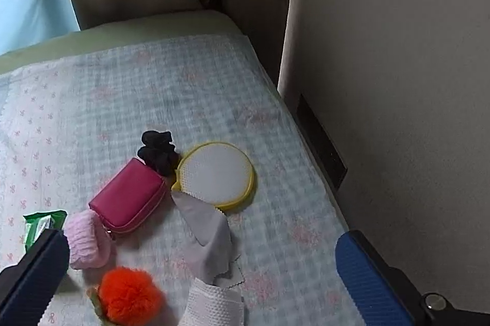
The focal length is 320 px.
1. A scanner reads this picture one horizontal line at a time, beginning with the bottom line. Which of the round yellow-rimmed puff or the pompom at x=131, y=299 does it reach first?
The pompom
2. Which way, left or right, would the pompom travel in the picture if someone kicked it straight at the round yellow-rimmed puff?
Right
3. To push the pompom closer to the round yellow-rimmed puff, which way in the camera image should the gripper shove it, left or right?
Right
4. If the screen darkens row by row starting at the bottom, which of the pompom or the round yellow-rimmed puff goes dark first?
The pompom
